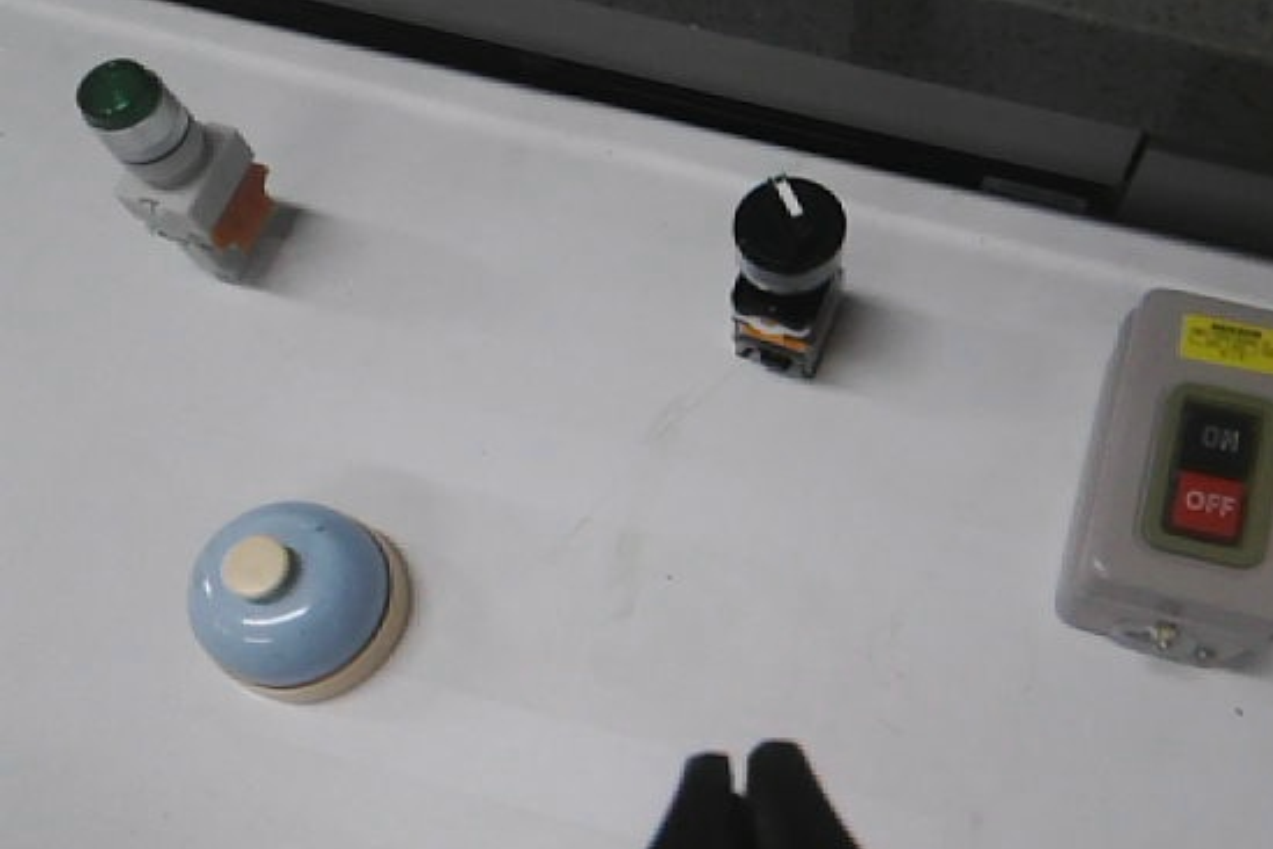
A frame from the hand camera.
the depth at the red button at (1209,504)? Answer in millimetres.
320 mm
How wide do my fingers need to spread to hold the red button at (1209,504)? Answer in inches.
0.8 in
